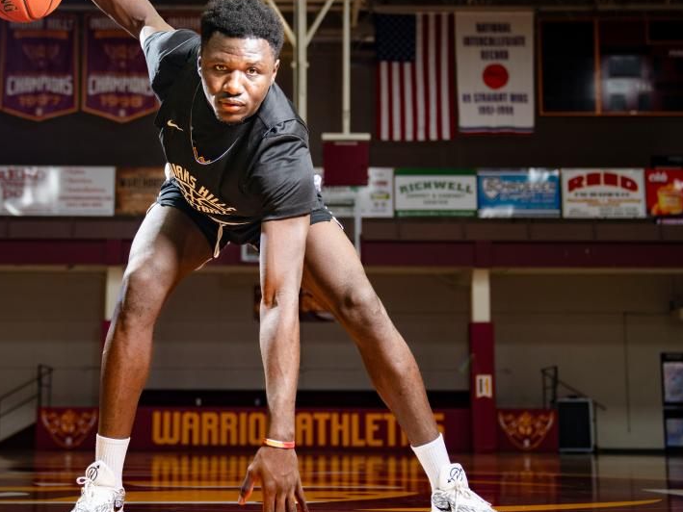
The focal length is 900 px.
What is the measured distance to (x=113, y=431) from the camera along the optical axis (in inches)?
114

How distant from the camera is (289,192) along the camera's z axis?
2.66 metres

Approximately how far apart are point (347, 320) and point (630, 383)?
662 inches

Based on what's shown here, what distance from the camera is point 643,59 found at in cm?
1656

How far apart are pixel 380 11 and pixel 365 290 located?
14.8 meters

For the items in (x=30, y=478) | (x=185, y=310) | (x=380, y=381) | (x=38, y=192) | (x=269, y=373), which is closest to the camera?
(x=269, y=373)

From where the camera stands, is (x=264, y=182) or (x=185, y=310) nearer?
(x=264, y=182)

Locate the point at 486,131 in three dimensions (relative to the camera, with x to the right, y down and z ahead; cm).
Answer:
(271, -232, 1677)

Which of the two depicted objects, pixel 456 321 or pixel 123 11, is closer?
pixel 123 11

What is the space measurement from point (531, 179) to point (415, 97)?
8.48 ft

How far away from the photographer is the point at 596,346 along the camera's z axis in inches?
732

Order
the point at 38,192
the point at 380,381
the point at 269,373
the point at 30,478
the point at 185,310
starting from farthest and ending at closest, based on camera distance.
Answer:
the point at 185,310 → the point at 38,192 → the point at 30,478 → the point at 380,381 → the point at 269,373

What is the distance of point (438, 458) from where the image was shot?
303cm

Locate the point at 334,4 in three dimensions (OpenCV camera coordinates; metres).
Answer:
(-0.13, -4.91, 17.51)

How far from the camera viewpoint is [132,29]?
3295 millimetres

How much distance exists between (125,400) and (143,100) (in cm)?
1459

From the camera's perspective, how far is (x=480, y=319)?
15.8m

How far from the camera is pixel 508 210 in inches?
620

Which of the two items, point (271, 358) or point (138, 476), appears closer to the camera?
point (271, 358)

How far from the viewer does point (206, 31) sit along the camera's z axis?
103 inches

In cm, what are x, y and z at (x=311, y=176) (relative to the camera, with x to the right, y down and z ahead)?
(-9, -25, 277)

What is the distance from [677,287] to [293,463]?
59.1 ft

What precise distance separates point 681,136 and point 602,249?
5.21m
